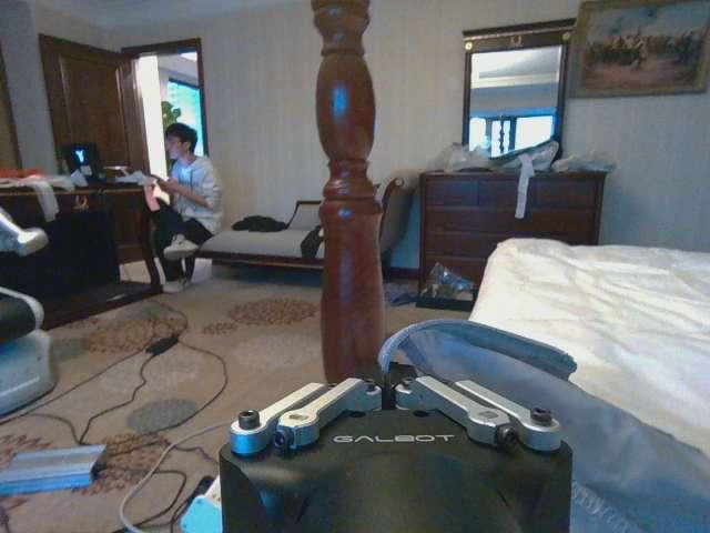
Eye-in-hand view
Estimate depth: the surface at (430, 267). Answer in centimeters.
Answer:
320.0 cm
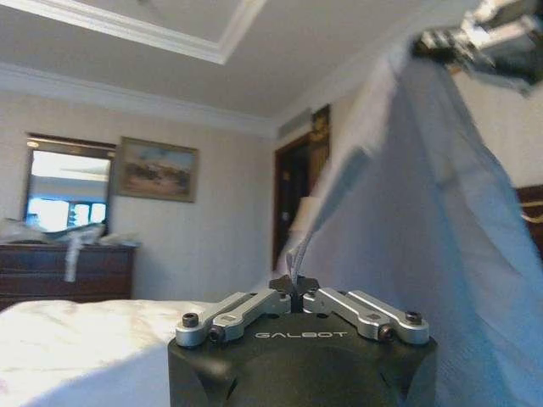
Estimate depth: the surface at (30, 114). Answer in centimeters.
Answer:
311.2 cm
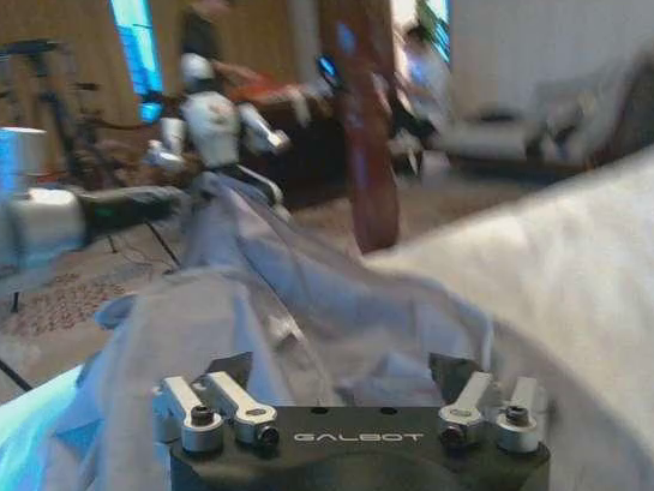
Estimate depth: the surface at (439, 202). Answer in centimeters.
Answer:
333.1 cm
